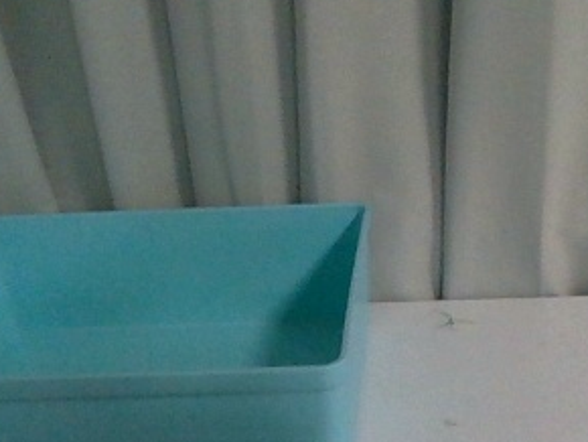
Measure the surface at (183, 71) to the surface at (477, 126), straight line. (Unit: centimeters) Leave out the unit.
21.8
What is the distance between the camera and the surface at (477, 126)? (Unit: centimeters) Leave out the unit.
60.7
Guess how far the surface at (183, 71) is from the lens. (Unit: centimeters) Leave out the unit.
62.3
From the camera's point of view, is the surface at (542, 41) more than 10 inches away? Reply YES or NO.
YES
